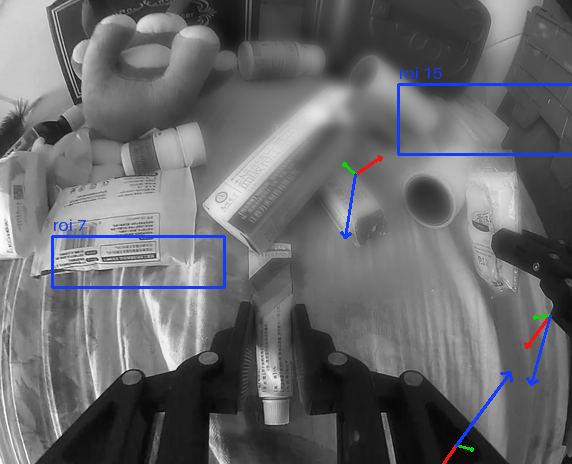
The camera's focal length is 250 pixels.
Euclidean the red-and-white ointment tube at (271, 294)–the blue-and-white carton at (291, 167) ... 6.9 centimeters
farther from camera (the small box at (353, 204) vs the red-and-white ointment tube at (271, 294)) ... the small box
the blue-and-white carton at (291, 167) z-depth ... 13.7 centimeters
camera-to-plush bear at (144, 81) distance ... 12.9 centimeters
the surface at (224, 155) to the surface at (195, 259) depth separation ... 5.0 centimeters
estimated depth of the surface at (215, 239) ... 14.6 centimeters
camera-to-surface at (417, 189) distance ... 16.4 centimeters
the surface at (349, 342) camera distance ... 12.3 centimeters
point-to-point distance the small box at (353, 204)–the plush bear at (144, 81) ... 16.2 centimeters
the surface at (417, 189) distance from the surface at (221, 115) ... 18.3 centimeters
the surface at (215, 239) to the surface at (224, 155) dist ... 7.7 centimeters
